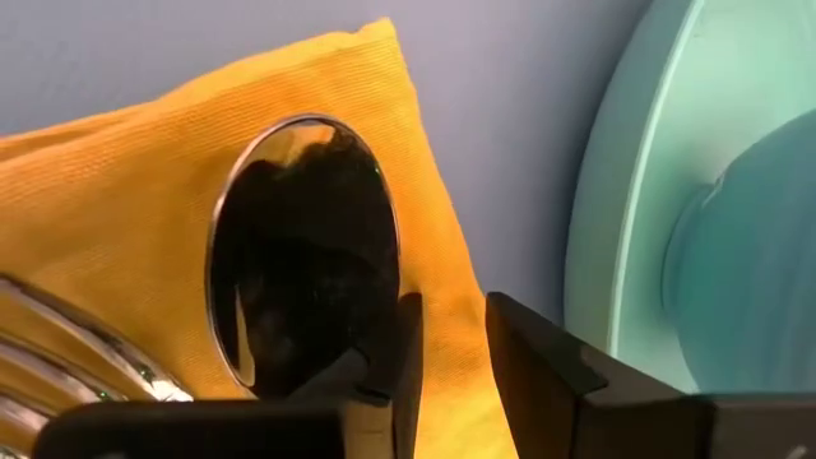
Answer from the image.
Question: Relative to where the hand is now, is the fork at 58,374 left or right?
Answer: Left

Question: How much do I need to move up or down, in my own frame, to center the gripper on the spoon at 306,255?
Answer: 0.7 inches up

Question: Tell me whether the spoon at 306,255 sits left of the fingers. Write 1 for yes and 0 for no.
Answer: 1

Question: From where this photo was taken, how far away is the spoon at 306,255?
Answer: About 3.7 inches

